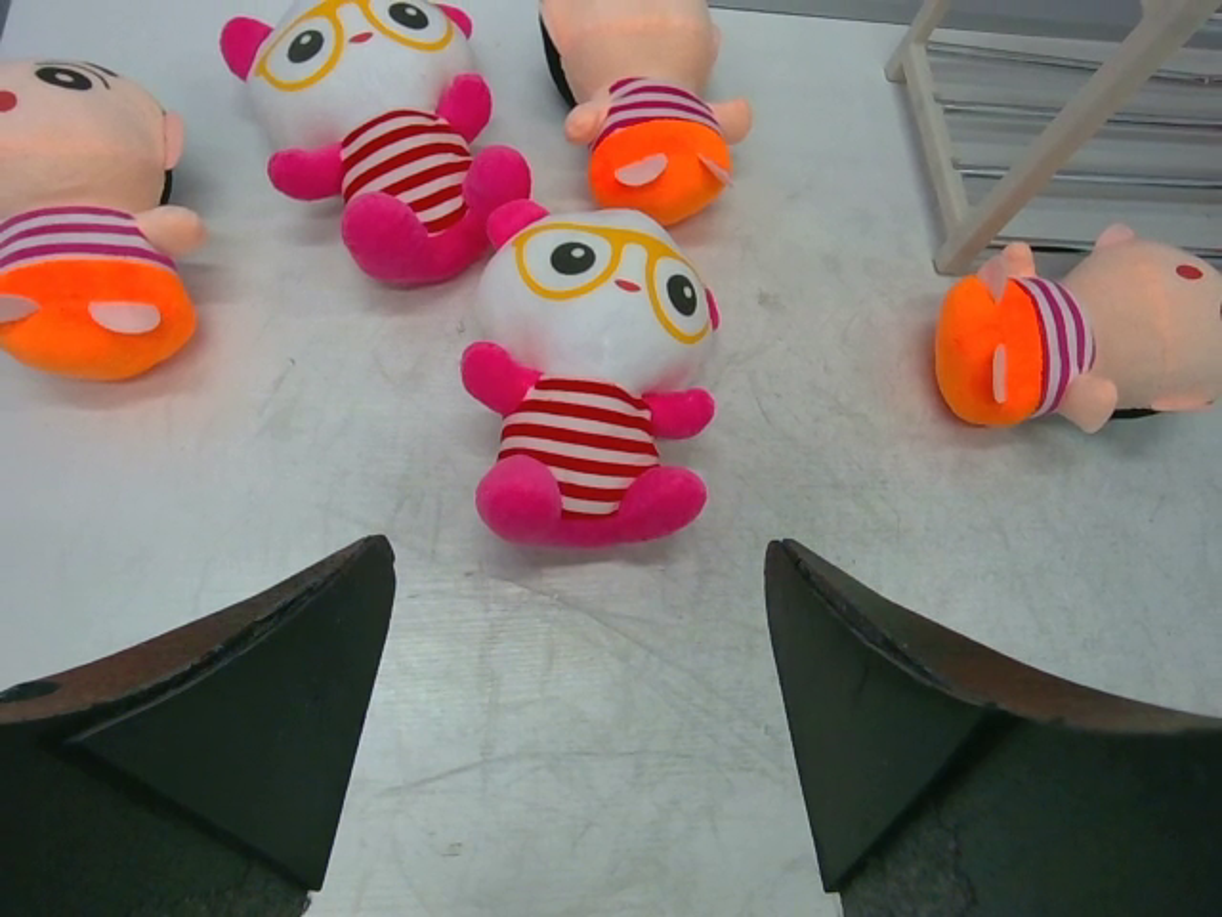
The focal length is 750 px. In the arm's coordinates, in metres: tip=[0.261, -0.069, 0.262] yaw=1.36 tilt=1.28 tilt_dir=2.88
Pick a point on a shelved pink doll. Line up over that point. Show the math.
Shelved pink doll: at (371, 96)
Going straight down, the gripper lands at: (529, 687)
Offset right in the picture ≈ -0.103 m
Offset up in the picture ≈ 0.297 m
Picture right, in the arm's axes = (cos(yaw), sin(yaw)) = (cos(1.36), sin(1.36)) = (0.209, 0.978)
Picture up, in the arm's axes = (-sin(yaw), cos(yaw)) = (-0.978, 0.209)
Move = offset right * picture right + offset up * picture up = -0.103 * (0.209, 0.978) + 0.297 * (-0.978, 0.209) = (-0.312, -0.039) m
Goal = tip + move = (0.261, -0.069) + (-0.312, -0.039) = (-0.051, -0.108) m
Distance to move = sqrt((-0.312)^2 + (-0.039)^2) = 0.314 m
Lined up before the move (within 0.02 m)? 0.314 >= 0.02, so no
